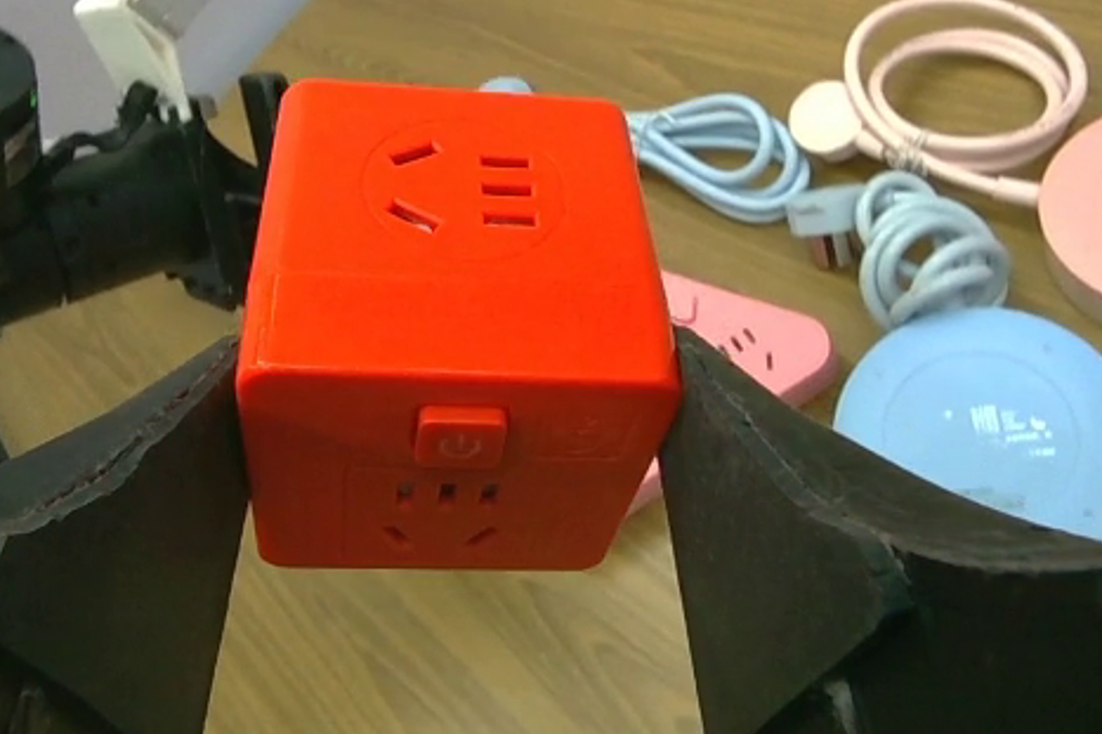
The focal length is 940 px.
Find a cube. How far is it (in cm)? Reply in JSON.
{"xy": [456, 345], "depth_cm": 12.0}
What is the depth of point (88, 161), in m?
0.359
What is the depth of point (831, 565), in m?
0.073
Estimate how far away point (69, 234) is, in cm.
34.8
